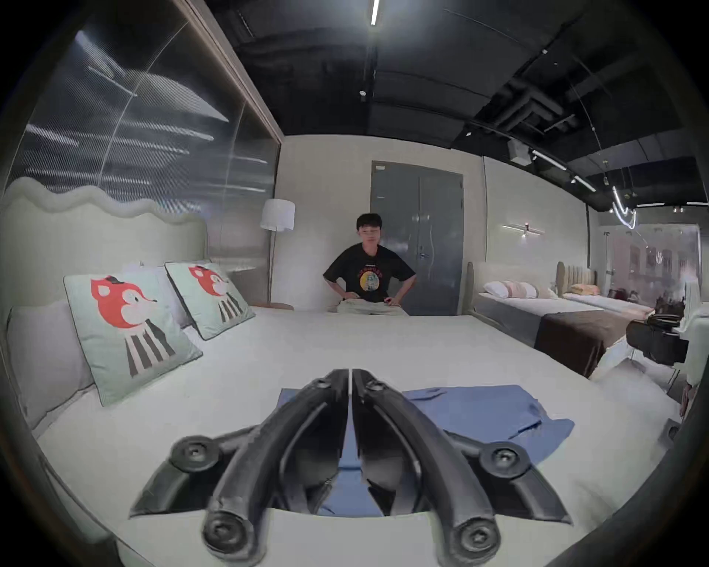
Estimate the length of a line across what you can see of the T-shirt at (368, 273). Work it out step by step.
Real span ≈ 48.9 cm
Edges: (345, 250), (387, 292)
Span in the image = √((387 - 345)² + (292 - 250)²) = 59 px
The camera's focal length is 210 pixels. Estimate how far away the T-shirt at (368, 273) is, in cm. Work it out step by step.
Depth = focal length · real span / span in the image = 210 · 48.9 / 59 = 174.1 cm
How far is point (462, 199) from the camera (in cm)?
280.3
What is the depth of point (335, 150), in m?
2.659
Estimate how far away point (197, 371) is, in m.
0.482
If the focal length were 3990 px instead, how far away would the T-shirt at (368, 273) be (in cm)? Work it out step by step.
Depth = focal length · real span / span in the image = 3990 · 48.9 / 59 = 3307.0 cm
